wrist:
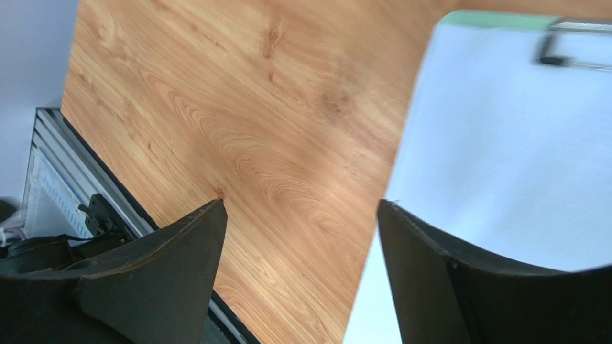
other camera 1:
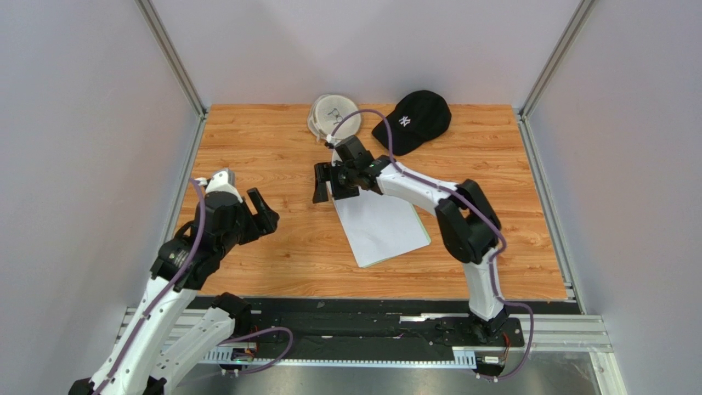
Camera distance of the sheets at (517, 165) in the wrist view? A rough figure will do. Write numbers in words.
one hundred ninety-nine millimetres
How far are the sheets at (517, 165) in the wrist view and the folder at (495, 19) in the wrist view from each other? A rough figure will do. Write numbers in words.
ninety-four millimetres
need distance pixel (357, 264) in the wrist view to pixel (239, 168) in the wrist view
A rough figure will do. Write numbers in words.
one hundred fifty-one millimetres
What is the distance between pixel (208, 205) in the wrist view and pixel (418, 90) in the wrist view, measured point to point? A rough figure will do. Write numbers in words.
one hundred seventy millimetres
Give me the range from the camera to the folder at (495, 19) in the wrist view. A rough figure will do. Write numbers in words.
one hundred ninety-three millimetres
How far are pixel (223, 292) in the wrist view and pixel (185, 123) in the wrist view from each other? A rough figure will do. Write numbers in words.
two hundred four millimetres
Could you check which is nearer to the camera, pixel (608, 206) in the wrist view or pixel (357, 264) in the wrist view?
pixel (608, 206) in the wrist view
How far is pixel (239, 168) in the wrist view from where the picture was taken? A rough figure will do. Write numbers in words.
three hundred twenty-two millimetres
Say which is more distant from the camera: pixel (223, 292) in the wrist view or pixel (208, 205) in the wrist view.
pixel (223, 292) in the wrist view
